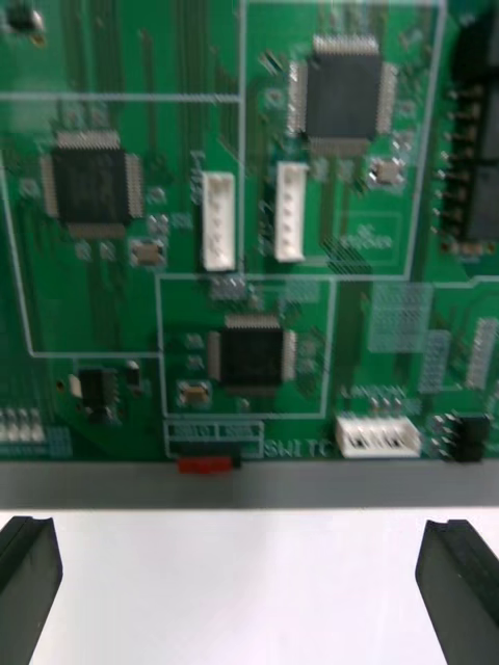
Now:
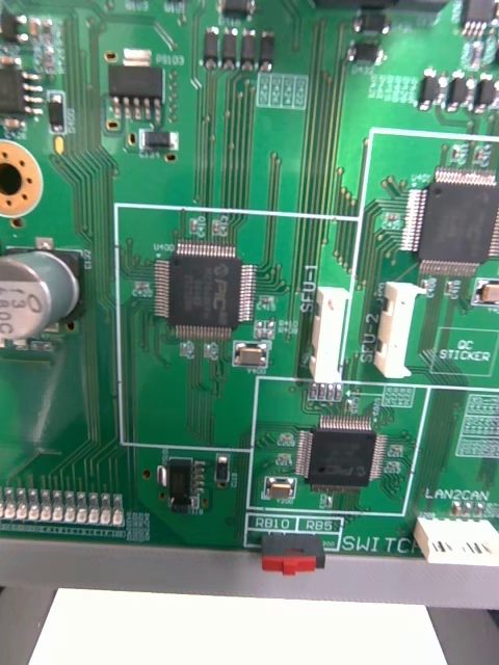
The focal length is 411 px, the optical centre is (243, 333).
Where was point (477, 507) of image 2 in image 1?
[395, 403]
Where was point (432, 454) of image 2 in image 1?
[345, 350]
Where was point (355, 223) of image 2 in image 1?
[237, 104]
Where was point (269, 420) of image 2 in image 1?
[175, 321]
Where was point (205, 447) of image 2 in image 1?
[114, 354]
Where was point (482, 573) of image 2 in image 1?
[407, 472]
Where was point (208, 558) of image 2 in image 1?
[133, 471]
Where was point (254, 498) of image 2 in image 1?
[170, 405]
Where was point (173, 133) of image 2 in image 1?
[36, 11]
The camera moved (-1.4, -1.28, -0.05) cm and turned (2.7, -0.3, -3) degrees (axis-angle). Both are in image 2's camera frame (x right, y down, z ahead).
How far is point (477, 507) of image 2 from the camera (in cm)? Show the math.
Match in image 1: (395, 403)
Lens distortion: small
Without the rotation = (395, 403) rotated by (-2.7, 0.3, 3) degrees = (395, 431)
Disparity in x = 395 - 477 = -82 px
Pixels from centre = 395 - 243 = 152 px
Depth = (focal length × move right - pixels from centre × move ahead) / disparity = (411 × (-1.4) - 152 × (-0.05)) / (-82) = (-575.4 - (-7.6)) / (-82) = -567.8 / (-82) = 6.9 cm
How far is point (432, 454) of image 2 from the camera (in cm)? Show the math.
Match in image 1: (345, 350)
Lens distortion: small
Without the rotation = (345, 350) rotated by (-2.7, 0.3, 3) degrees = (346, 375)
Disparity in x = 346 - 432 = -86 px
Pixels from centre = 346 - 243 = 103 px
Depth = (focal length × move right - pixels from centre × move ahead) / disparity = (411 × (-1.4) - 103 × (-0.05)) / (-86) = (-575.4 - (-5.15)) / (-86) = -570.25 / (-86) = 6.6 cm
